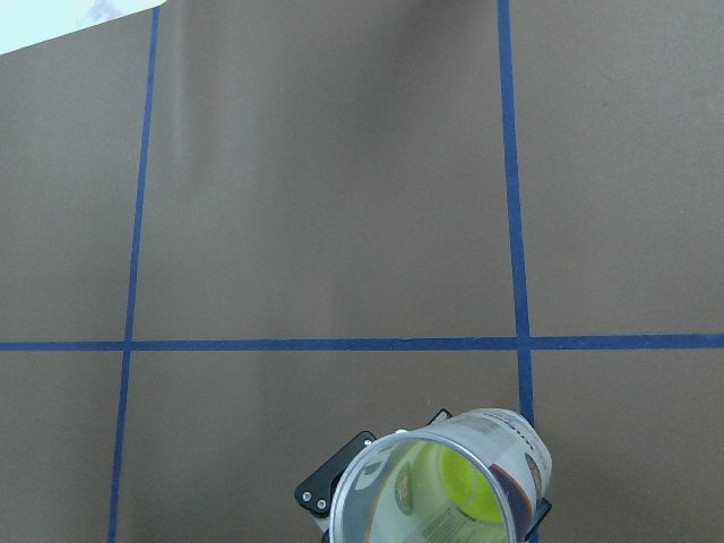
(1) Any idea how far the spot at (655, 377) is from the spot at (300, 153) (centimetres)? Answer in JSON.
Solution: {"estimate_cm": 35.7}
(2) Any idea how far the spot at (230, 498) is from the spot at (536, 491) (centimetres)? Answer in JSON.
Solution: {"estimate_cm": 31.6}
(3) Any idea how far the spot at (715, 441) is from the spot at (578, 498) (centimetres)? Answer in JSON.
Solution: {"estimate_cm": 9.8}
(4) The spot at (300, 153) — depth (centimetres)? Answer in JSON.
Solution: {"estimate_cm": 50.9}
